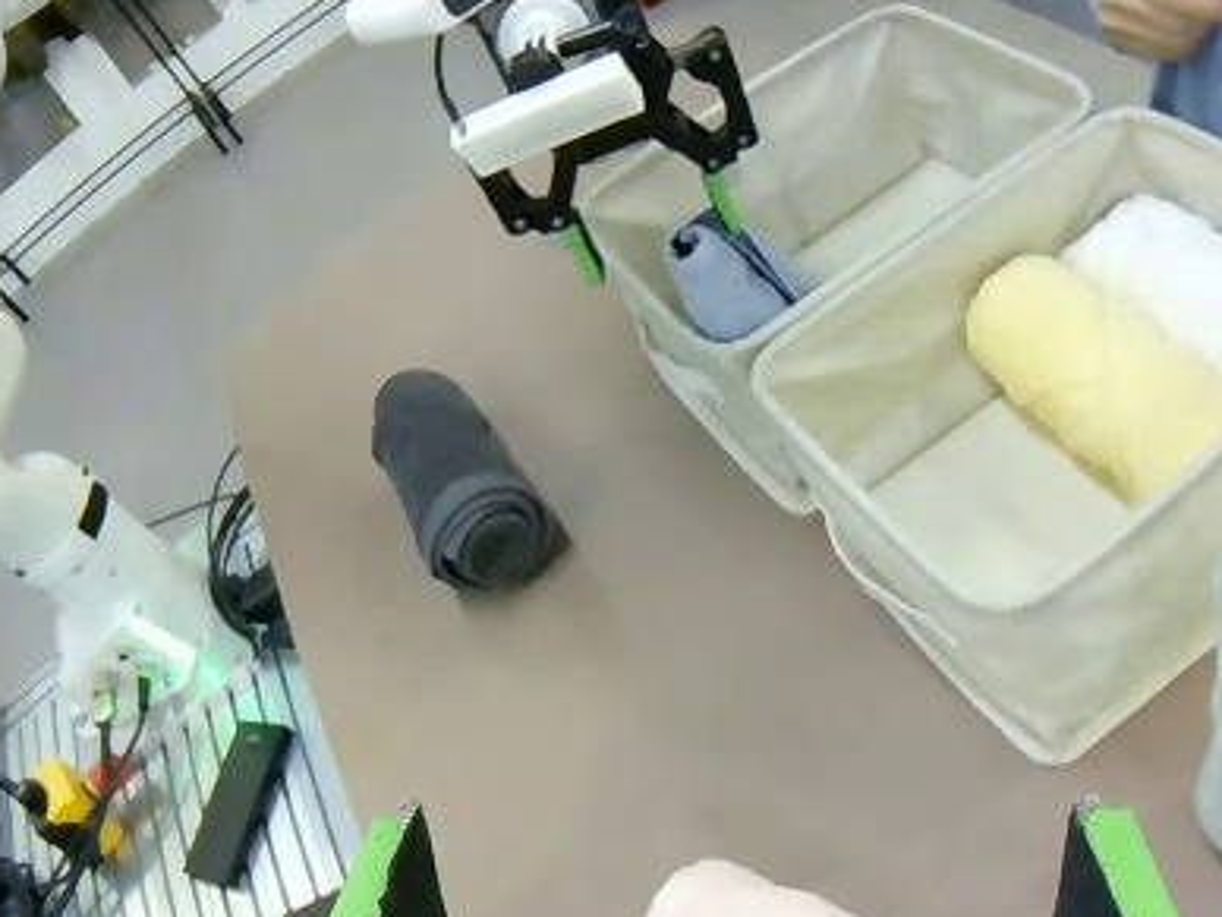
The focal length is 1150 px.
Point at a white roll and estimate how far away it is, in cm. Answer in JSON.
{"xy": [1160, 256], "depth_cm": 59.4}
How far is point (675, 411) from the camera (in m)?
0.781
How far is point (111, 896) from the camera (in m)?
0.907
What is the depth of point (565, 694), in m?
0.677
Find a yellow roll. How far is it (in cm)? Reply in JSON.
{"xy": [1135, 404], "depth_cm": 55.2}
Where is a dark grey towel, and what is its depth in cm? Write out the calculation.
Position in the image: (483, 524)
Edge pixels: (410, 515), (505, 448)
Apparent span = sqrt((505 - 410)**2 + (515 - 448)**2) = 116 px
Real span ~ 7.5 cm
Depth = focal length * real span / apparent span = 1150 * 7.5 / 116 = 74.4 cm
